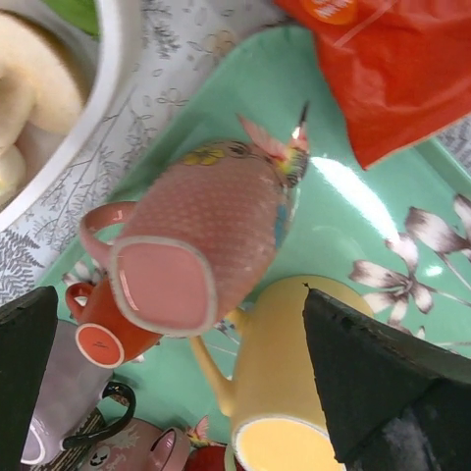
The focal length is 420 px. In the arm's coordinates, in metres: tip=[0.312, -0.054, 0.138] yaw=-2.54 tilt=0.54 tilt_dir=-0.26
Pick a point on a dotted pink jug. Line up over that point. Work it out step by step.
Dotted pink jug: pixel (188, 257)
Spot straight below the gripper: (198, 263)
Error right in the picture ≈ -0.005 m
Error up in the picture ≈ 0.002 m
Picture right, in the arm's axes = (cos(yaw), sin(yaw)) = (cos(-2.54), sin(-2.54)) = (-0.824, -0.566)
Picture up, in the arm's axes = (-sin(yaw), cos(yaw)) = (0.566, -0.824)
Move = error right × picture right + error up × picture up = -0.005 × (-0.824, -0.566) + 0.002 × (0.566, -0.824) = (0.005, 0.001) m
Target = tip + move = (0.312, -0.054) + (0.005, 0.001) = (0.317, -0.053) m
Length of the move = √(0.005² + 0.001²) = 0.005 m
Lined up already (within 0.02 m)? 0.005 < 0.02, so yes
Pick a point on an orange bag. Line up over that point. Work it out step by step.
Orange bag: pixel (419, 58)
Spot straight below the gripper: (198, 263)
Error right in the picture ≈ 0.070 m
Error up in the picture ≈ 0.073 m
Picture right, in the arm's axes = (cos(yaw), sin(yaw)) = (cos(-2.54), sin(-2.54)) = (-0.824, -0.566)
Picture up, in the arm's axes = (-sin(yaw), cos(yaw)) = (0.566, -0.824)
Move = error right × picture right + error up × picture up = 0.070 × (-0.824, -0.566) + 0.073 × (0.566, -0.824) = (-0.016, -0.100) m
Target = tip + move = (0.312, -0.054) + (-0.016, -0.100) = (0.296, -0.154) m
Length of the move = √((-0.016)² + (-0.100)²) = 0.101 m
Lined up already (within 0.02 m)? 0.101 ≥ 0.02, so no
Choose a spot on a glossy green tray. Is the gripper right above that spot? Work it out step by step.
Glossy green tray: pixel (362, 206)
Spot straight below the gripper: (198, 263)
Error right in the picture ≈ 0.061 m
Error up in the picture ≈ -0.004 m
Picture right, in the arm's axes = (cos(yaw), sin(yaw)) = (cos(-2.54), sin(-2.54)) = (-0.824, -0.566)
Picture up, in the arm's axes = (-sin(yaw), cos(yaw)) = (0.566, -0.824)
Move = error right × picture right + error up × picture up = 0.061 × (-0.824, -0.566) + (-0.004) × (0.566, -0.824) = (-0.053, -0.031) m
Target = tip + move = (0.312, -0.054) + (-0.053, -0.031) = (0.259, -0.085) m
Length of the move = √((-0.053)² + (-0.031)²) = 0.061 m
Lined up (within 0.02 m)? 0.061 ≥ 0.02, so no
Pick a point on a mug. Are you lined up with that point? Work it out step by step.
Mug: pixel (113, 340)
Spot straight below the gripper: (198, 263)
Error right in the picture ≈ -0.075 m
Error up in the picture ≈ -0.102 m
Picture right, in the arm's axes = (cos(yaw), sin(yaw)) = (cos(-2.54), sin(-2.54)) = (-0.824, -0.566)
Picture up, in the arm's axes = (-sin(yaw), cos(yaw)) = (0.566, -0.824)
Move = error right × picture right + error up × picture up = -0.075 × (-0.824, -0.566) + (-0.102) × (0.566, -0.824) = (0.004, 0.126) m
Target = tip + move = (0.312, -0.054) + (0.004, 0.126) = (0.316, 0.072) m
Length of the move = √(0.004² + 0.126²) = 0.126 m
Lined up (within 0.02 m)? 0.126 ≥ 0.02, so no
